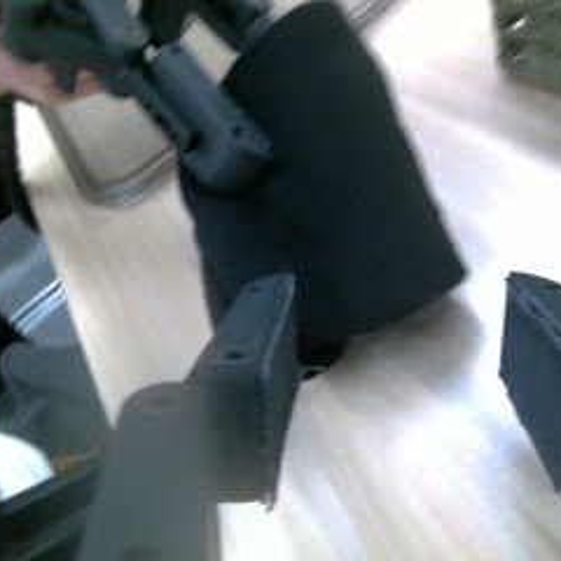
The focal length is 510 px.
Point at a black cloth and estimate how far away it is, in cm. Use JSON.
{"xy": [337, 223], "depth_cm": 13.8}
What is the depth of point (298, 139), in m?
0.134
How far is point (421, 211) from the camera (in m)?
0.143
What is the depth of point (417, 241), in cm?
14.2
